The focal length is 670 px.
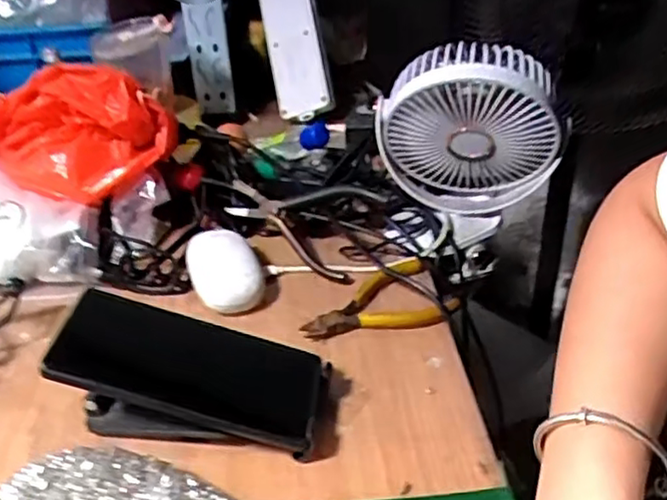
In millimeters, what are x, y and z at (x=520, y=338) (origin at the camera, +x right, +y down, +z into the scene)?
(257, 121, 929)

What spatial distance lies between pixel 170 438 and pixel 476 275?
32.2 centimetres

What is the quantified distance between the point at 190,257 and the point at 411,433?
240mm

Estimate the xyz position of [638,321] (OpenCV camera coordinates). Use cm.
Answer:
(14.3, 3.3, 31.9)

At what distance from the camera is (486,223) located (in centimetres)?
62.0

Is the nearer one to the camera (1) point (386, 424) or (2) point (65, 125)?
(1) point (386, 424)

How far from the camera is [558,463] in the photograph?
11.57 inches

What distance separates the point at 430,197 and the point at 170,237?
254mm

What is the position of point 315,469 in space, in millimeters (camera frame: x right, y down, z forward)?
(-11, 131, 400)

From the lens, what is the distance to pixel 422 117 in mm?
566

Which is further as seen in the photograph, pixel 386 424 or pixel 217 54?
pixel 217 54

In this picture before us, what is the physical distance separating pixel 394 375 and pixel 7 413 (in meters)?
0.264

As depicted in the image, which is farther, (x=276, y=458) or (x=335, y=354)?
(x=335, y=354)

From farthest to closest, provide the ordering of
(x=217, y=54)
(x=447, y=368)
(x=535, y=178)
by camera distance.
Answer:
(x=217, y=54), (x=535, y=178), (x=447, y=368)

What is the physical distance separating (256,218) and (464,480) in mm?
302

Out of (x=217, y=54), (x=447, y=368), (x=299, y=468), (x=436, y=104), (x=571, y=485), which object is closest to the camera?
(x=571, y=485)

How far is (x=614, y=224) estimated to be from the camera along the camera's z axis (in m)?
0.370

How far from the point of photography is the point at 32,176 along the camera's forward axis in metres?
0.587

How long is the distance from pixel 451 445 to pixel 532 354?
0.495m

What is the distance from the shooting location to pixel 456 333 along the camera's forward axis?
523 millimetres

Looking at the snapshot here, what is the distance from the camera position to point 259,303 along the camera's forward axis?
52.7 centimetres

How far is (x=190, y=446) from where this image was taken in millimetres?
420

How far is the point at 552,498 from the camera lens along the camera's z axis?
0.284 m
